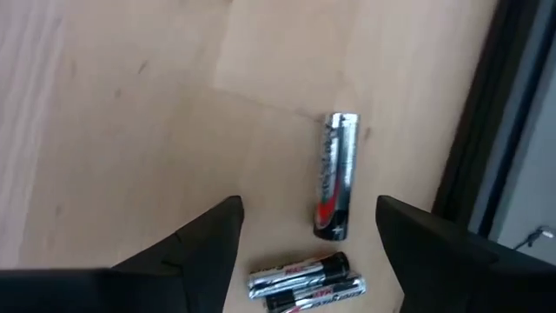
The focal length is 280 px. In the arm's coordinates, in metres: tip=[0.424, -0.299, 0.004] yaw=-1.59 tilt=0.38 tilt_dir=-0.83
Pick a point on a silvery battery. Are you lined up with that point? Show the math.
Silvery battery: pixel (339, 153)
Going straight down, the gripper lands at: (307, 205)
Offset right in the picture ≈ 0.008 m
Offset up in the picture ≈ 0.021 m
Picture right, in the arm's axes = (cos(yaw), sin(yaw)) = (cos(-1.59), sin(-1.59)) = (-0.019, -1.000)
Picture up, in the arm's axes = (-sin(yaw), cos(yaw)) = (1.000, -0.019)
Move = offset right * picture right + offset up * picture up = 0.008 * (-0.019, -1.000) + 0.021 * (1.000, -0.019) = (0.021, -0.008) m
New position = tip + move = (0.424, -0.299) + (0.021, -0.008) = (0.445, -0.307) m
Length of the move = sqrt(0.021^2 + (-0.008)^2) = 0.022 m
Lined up (within 0.02 m)? 0.022 >= 0.02, so no
